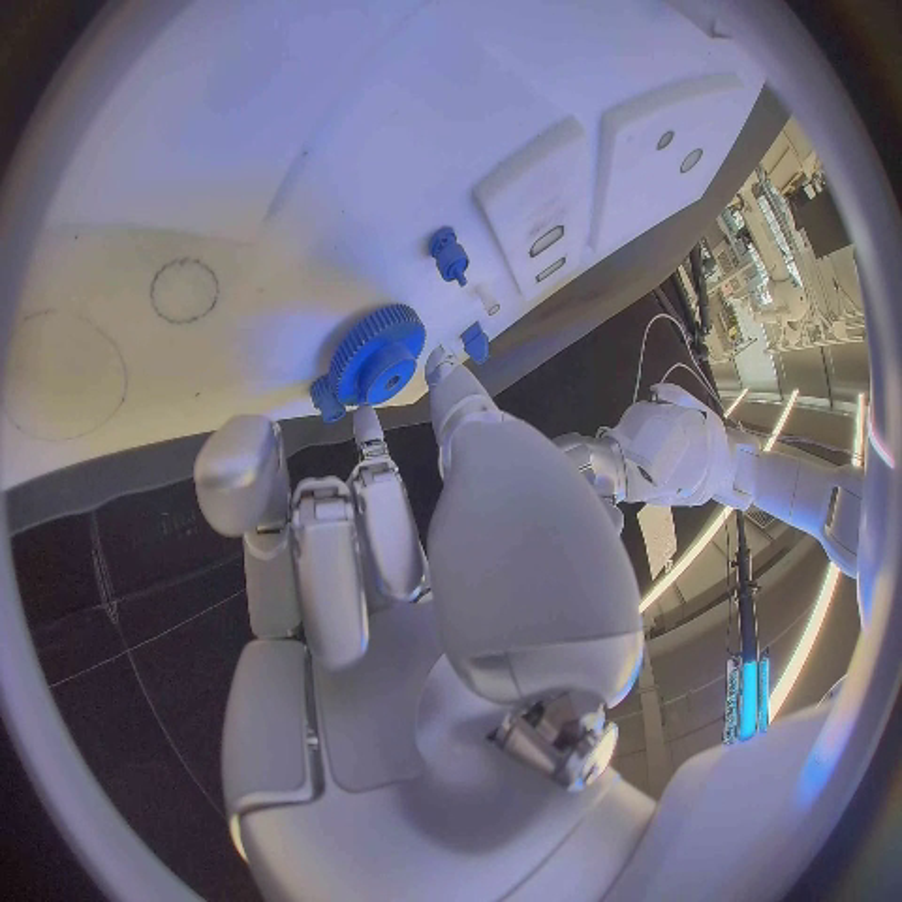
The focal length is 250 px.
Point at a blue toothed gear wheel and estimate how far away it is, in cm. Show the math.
Position in the image: (384, 356)
Opposite edges: (337, 399), (418, 318)
Apparent size = sqrt((418 - 337)^2 + (399 - 318)^2) = 115 px
Actual size: about 6.0 cm
Depth = focal length * actual size / apparent size = 250 * 6.0 / 115 = 13.0 cm
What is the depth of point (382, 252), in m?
0.09
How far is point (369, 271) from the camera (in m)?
0.10
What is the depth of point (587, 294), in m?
0.27
